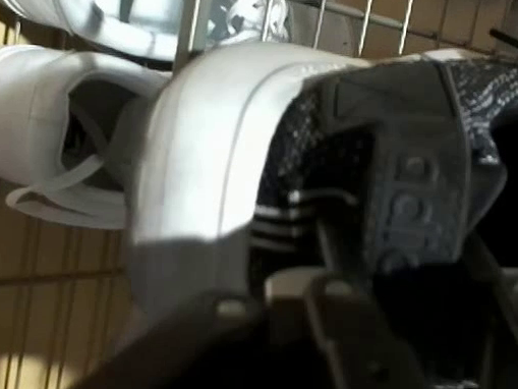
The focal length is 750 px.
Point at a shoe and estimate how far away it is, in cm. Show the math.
Location: (48, 105)
Endpoints: (21, 211), (69, 52)
Apparent size = √((69 − 21)² + (211 − 52)²) = 166 px
Real size ≈ 8.9 cm
Depth = focal length × real size ÷ apparent size = 750 × 8.9 ÷ 166 = 40.2 cm
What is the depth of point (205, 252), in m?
0.16
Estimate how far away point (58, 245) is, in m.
0.52
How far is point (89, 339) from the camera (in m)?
0.56
